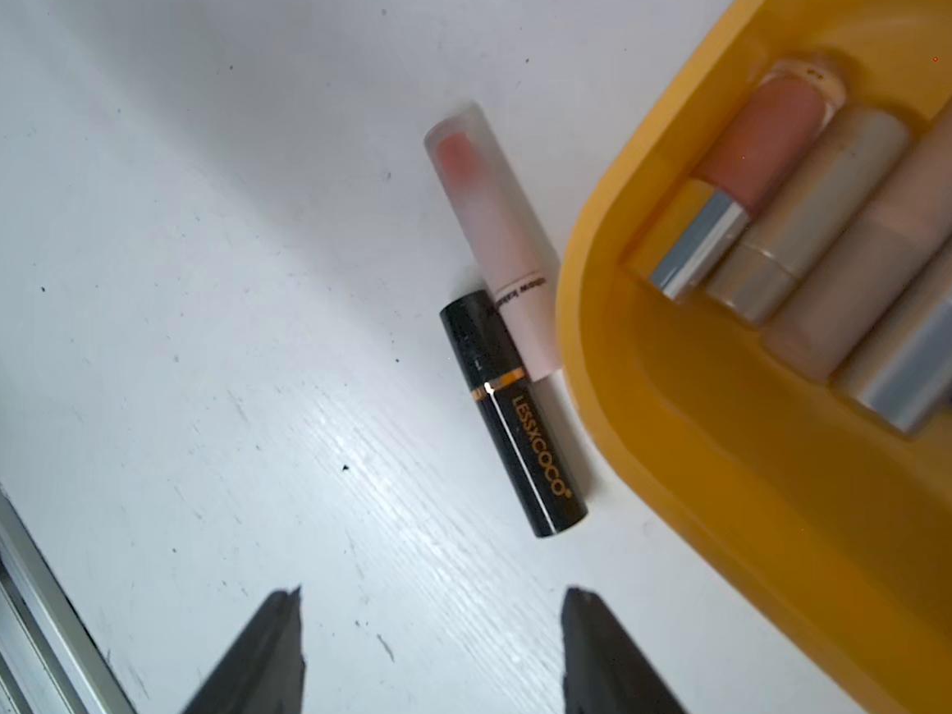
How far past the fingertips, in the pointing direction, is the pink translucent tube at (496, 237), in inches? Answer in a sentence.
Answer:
The approach-axis offset between the TCP and the pink translucent tube at (496, 237) is 4.6 in.
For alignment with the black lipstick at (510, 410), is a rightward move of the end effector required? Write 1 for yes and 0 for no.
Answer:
1
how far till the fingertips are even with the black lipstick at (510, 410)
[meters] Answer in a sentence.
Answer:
The along-axis distance from the fingertips to the black lipstick at (510, 410) works out to 0.088 m.
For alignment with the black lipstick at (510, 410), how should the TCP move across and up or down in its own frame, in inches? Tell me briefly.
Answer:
It's 1.1 in right and 0.9 in down.
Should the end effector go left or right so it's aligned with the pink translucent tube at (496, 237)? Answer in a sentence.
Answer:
To reach the pink translucent tube at (496, 237), the hand has to go right.
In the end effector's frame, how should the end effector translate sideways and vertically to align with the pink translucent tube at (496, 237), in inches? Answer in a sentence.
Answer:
It's 0.9 in right and 0.9 in up in the gripper's frame.
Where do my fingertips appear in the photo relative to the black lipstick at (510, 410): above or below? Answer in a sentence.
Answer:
The fingertips appear below the black lipstick at (510, 410) in the photo.
